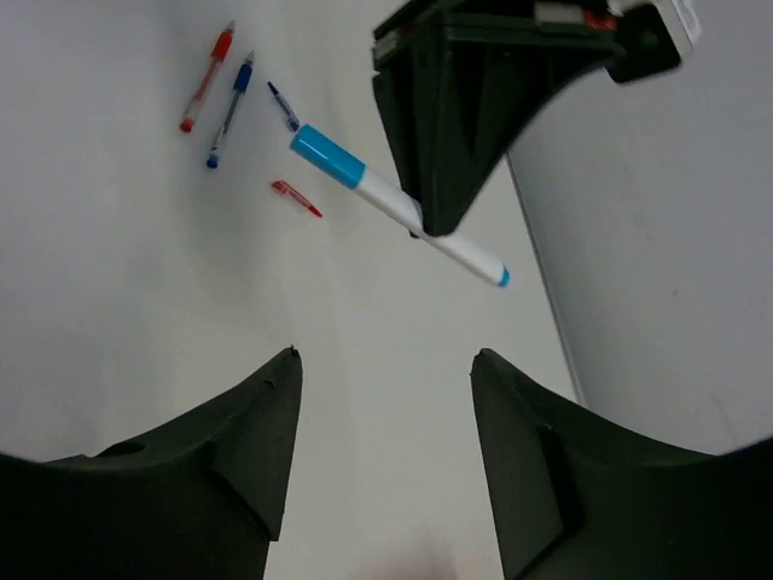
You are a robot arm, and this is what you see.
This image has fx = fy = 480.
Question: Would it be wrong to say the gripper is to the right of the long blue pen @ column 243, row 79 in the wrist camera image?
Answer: no

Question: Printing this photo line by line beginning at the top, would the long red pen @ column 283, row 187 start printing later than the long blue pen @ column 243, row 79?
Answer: yes

